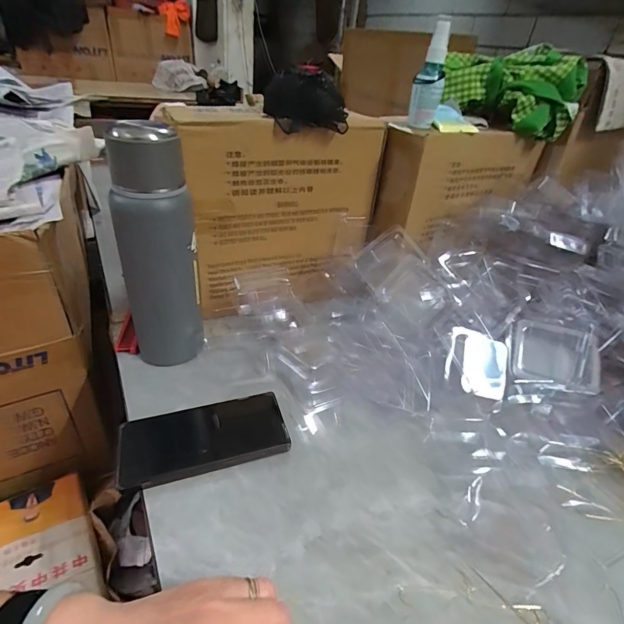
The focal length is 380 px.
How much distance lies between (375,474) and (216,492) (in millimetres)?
158

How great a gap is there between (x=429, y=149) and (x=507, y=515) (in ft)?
1.410

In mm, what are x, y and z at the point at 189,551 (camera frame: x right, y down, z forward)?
(-101, 197, 315)

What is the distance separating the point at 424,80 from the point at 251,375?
1.419 ft

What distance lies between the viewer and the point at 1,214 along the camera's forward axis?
473 mm

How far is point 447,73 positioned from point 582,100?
205 millimetres

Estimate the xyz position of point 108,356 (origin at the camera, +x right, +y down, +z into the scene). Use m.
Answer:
(-0.550, 0.121, 1.035)

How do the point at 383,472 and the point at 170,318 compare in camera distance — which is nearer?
the point at 383,472

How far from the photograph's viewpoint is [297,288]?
604mm

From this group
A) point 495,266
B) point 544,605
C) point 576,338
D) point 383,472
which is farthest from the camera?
point 495,266

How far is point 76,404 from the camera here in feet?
1.951

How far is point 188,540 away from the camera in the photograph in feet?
1.055

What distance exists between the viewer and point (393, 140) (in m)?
0.537

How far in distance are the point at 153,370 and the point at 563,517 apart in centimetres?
47.3

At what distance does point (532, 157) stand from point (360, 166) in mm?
311

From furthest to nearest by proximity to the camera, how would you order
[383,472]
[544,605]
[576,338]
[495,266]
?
[495,266] → [576,338] → [383,472] → [544,605]

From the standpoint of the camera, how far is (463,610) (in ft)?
0.982

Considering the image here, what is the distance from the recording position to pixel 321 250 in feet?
1.927

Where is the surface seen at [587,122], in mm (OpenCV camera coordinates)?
(430, -295, 597)

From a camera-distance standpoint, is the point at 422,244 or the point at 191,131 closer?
the point at 191,131

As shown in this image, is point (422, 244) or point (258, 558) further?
point (422, 244)

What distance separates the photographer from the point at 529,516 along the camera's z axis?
36.9 cm

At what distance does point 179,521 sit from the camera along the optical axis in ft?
1.095
